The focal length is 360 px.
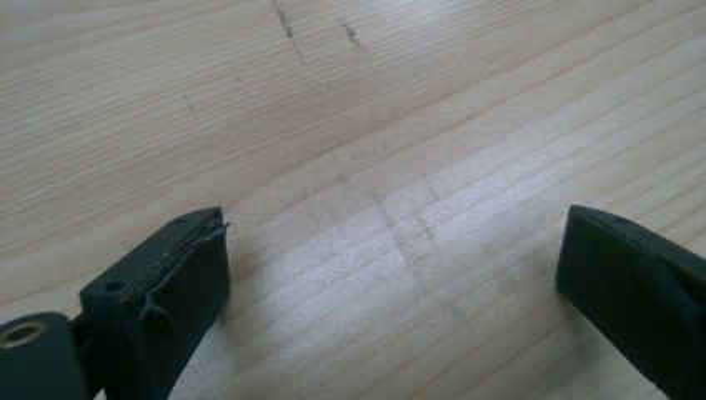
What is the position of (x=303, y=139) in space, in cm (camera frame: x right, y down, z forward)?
(-1.5, -2.0, 11.7)

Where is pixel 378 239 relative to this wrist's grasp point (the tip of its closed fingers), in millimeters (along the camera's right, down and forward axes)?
(-3, 5, -9)

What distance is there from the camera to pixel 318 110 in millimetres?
121

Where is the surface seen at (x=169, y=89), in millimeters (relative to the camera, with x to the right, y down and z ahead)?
(-65, -39, 127)

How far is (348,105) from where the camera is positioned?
0.12 meters

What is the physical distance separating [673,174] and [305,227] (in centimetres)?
11.3

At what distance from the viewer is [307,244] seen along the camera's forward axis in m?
0.10

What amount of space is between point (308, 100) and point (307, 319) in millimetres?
71

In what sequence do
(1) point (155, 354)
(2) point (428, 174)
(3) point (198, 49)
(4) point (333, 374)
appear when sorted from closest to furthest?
(1) point (155, 354), (4) point (333, 374), (2) point (428, 174), (3) point (198, 49)

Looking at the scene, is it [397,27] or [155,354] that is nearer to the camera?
[155,354]

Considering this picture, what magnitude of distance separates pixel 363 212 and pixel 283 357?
4.5cm

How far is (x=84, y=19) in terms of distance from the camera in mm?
142

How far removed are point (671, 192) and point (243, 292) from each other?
128 millimetres

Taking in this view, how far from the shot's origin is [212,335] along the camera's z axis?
0.10m

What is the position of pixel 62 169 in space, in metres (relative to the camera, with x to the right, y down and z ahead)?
(-0.094, -0.010, 0.116)

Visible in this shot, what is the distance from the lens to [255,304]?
3.85 inches

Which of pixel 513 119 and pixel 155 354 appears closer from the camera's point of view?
pixel 155 354

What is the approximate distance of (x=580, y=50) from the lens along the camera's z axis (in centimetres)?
12.9

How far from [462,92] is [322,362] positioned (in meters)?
0.10

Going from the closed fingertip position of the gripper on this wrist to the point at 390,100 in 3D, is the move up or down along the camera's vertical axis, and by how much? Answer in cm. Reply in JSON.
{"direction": "up", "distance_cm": 4.0}

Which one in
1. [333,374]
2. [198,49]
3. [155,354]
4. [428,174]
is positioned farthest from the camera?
[198,49]

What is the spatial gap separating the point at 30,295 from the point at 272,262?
0.07 meters

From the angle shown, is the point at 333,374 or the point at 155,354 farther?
the point at 333,374

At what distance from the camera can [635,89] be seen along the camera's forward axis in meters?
0.12

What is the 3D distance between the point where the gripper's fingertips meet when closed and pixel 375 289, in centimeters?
2.3

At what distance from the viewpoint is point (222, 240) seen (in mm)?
82

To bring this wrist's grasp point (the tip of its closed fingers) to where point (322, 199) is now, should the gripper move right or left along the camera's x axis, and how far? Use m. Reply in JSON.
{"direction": "left", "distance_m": 0.020}
